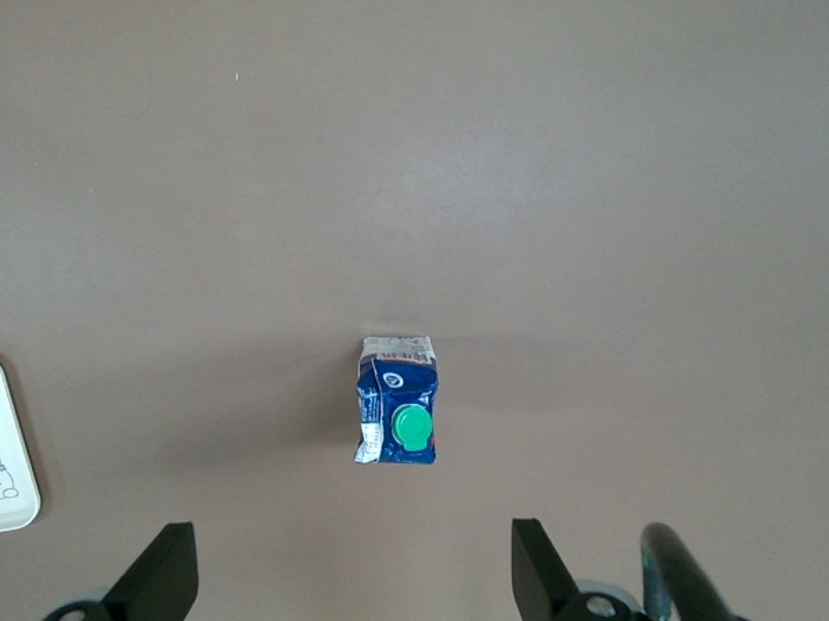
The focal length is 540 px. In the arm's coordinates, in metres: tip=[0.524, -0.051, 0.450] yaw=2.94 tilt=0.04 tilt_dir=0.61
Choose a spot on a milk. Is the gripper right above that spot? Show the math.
Milk: at (396, 418)
Where the gripper would land: (385, 330)
Gap right in the image ≈ 0.013 m
Gap up in the image ≈ -0.042 m
Image right, in the arm's axes = (cos(yaw), sin(yaw)) = (cos(2.94), sin(2.94)) = (-0.980, 0.200)
Image up, in the arm's axes = (-sin(yaw), cos(yaw)) = (-0.200, -0.980)
Move = gap right × image right + gap up × image up = 0.013 × (-0.980, 0.200) + (-0.042) × (-0.200, -0.980) = (-0.004, 0.044) m
Target = tip + move = (0.524, -0.051) + (-0.004, 0.044) = (0.520, -0.007) m
Distance to move = √((-0.004)² + 0.044²) = 0.044 m
Lined up (within 0.02 m)? 0.044 ≥ 0.02, so no
